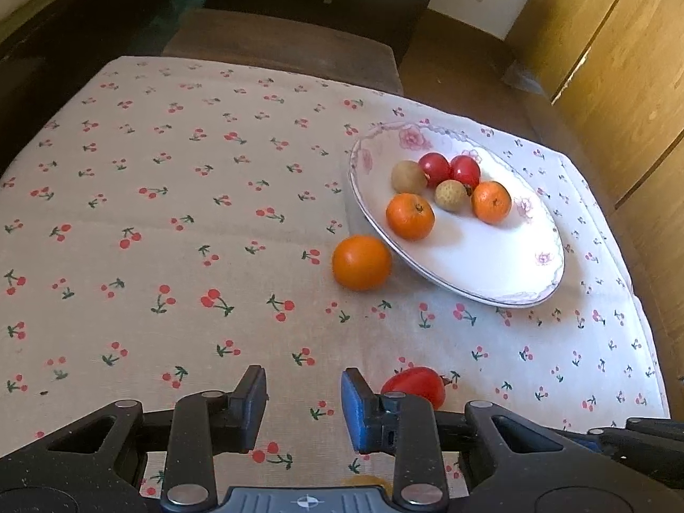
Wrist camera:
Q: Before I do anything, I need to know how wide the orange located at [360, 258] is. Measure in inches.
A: About 1.4 in across.
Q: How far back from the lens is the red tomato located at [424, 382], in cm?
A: It's roughly 19.6 cm from the lens.
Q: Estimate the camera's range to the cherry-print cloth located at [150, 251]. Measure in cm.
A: Approximately 22.4 cm.
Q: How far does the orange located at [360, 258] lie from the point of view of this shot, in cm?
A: Its depth is about 23.0 cm.
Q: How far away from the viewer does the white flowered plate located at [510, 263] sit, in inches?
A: Estimated at 11.2 in.
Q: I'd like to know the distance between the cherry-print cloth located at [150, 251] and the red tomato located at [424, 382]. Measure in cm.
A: Roughly 17.3 cm.
